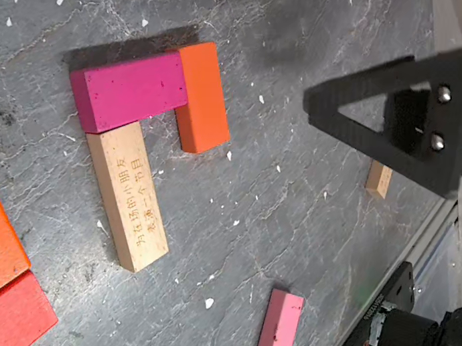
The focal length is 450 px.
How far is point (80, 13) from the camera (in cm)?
21.8
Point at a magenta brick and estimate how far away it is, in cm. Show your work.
Location: (124, 92)
Endpoints: (76, 104), (184, 83)
Apparent span = sqrt((184 - 76)^2 + (104 - 83)^2) = 110 px
Actual span ≈ 6.0 cm
Distance from the camera = focal length * actual span / apparent span = 450 * 6.0 / 110 = 24.5 cm
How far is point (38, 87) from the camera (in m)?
0.21
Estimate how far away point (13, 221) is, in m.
0.20
